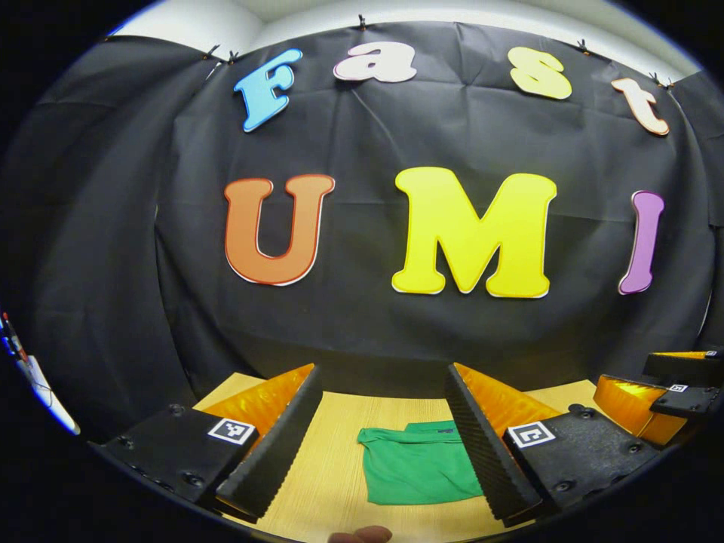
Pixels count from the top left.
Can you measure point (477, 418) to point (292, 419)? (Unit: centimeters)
roughly 7.7 centimeters
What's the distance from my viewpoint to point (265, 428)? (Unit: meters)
roughly 0.068 meters
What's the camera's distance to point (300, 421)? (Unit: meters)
roughly 0.090 meters
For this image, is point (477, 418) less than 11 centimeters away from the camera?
yes
